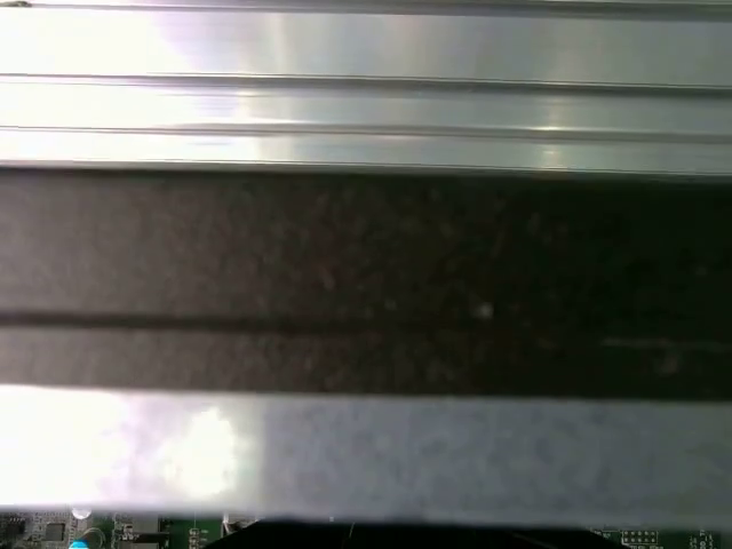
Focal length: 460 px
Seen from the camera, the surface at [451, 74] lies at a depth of 0.205 meters.
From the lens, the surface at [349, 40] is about 0.206 meters away.
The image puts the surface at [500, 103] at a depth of 0.205 meters.
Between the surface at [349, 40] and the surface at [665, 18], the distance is 0.143 meters.
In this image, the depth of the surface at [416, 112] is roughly 0.206 meters.
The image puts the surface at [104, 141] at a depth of 0.208 meters.
